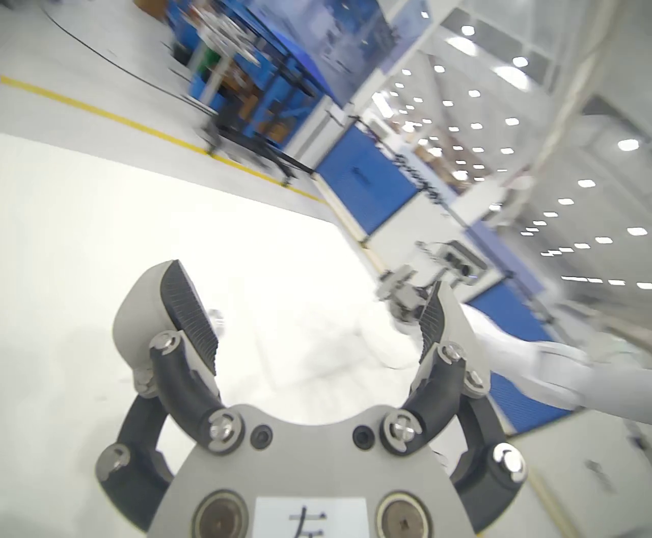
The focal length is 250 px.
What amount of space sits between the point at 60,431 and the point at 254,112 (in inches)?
113.44

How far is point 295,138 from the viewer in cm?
333.7

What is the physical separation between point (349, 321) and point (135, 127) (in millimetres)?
2077

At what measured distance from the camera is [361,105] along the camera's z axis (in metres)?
3.074

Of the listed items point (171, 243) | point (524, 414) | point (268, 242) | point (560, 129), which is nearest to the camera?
point (171, 243)

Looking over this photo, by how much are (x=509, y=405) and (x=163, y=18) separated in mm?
8047

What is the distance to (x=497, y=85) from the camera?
578.0cm

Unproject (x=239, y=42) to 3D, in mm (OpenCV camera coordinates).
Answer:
(-809, -2370, 2401)

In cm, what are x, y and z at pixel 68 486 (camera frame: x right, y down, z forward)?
(-18.6, 16.2, 15.7)

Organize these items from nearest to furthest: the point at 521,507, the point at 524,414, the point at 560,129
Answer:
the point at 521,507 < the point at 524,414 < the point at 560,129

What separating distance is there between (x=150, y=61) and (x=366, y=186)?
2.891 meters

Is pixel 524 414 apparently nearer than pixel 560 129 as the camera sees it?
Yes

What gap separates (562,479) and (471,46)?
9.314 metres

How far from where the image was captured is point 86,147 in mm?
1257

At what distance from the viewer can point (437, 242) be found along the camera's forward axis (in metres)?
2.905

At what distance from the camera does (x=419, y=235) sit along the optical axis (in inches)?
118.28

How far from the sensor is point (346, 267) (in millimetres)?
774

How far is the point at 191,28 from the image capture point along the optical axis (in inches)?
129.95

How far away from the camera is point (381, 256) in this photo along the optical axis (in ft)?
10.810

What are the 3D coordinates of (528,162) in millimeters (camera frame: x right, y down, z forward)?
(4967, -2508, 5381)

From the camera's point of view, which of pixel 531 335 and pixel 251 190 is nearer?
pixel 251 190

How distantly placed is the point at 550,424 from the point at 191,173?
432.7 cm
